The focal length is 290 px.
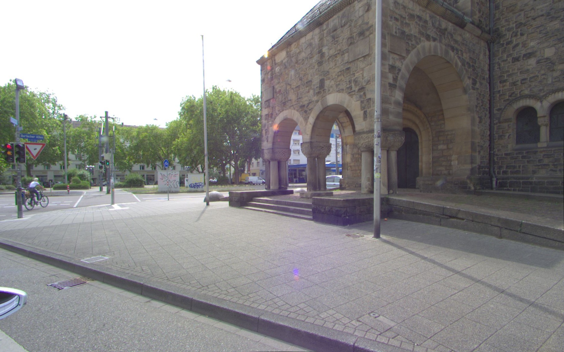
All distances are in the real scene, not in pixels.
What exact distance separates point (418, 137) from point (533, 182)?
14.7 ft

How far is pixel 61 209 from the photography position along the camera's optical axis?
53.6 feet

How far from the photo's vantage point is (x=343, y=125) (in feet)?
54.2

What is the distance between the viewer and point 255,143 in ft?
193

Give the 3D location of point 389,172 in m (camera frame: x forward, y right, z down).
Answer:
(8.75, 3.24, -0.24)

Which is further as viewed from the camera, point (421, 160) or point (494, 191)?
point (421, 160)

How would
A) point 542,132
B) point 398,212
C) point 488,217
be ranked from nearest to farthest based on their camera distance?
point 488,217 → point 398,212 → point 542,132

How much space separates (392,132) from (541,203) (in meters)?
5.48

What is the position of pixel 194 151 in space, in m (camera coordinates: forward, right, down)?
(69.53, -21.19, -6.86)

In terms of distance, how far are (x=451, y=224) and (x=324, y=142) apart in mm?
5702

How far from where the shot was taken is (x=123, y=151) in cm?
7338

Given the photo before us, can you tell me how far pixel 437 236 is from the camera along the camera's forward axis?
6074mm

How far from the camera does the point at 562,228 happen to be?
4.88 m

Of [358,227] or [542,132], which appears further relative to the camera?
[542,132]

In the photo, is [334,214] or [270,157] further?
[270,157]

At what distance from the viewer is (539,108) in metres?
10.8

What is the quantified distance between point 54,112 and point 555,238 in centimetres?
9502

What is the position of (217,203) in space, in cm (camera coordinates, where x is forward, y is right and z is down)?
(1487, -335, 110)

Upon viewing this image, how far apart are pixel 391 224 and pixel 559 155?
8.06 meters

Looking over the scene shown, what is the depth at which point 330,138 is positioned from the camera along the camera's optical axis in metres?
11.4

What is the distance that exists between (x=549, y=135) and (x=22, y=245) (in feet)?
54.6

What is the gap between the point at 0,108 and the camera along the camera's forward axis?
133ft

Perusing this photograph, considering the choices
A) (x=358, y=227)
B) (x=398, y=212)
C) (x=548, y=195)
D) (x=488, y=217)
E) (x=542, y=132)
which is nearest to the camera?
(x=488, y=217)
